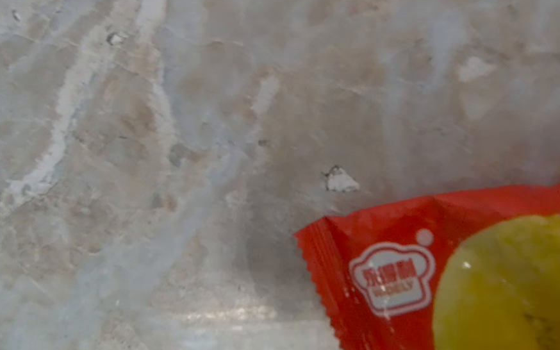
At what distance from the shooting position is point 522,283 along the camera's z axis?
0.293 ft

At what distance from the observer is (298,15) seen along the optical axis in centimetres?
11.0

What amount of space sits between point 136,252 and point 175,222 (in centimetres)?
1.7

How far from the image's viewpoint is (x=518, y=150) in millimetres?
100

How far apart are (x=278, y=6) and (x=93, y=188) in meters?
0.077

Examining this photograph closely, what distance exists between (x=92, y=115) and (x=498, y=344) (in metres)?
0.123

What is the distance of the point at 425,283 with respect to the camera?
4.03 inches

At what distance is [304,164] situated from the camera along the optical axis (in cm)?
11.7

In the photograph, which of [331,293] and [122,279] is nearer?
[331,293]

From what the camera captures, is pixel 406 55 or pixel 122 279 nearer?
pixel 406 55

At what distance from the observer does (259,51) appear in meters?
0.115

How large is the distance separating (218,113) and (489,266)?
0.078 m

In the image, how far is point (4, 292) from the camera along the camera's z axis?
0.157 meters

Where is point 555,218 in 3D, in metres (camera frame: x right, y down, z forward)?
(0.057, 0.008, 0.084)

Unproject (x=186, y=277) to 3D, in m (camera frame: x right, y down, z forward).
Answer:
(-0.027, 0.028, 0.135)

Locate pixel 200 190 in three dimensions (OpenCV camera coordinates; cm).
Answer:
(-2.3, 0.4, 12.8)

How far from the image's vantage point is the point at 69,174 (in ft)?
0.460

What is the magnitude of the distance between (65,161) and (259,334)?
0.077 meters

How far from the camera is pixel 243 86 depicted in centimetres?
11.9

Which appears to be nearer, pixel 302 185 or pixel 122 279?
pixel 302 185

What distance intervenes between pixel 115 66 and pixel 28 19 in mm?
31
